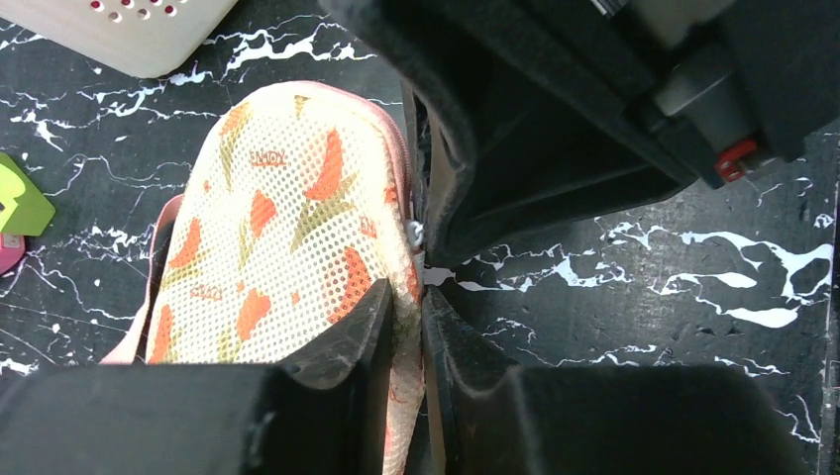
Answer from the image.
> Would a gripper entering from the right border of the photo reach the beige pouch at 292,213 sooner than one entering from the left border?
no
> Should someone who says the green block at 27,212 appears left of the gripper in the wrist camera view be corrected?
no
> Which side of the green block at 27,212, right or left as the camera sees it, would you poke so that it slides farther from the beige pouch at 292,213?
right
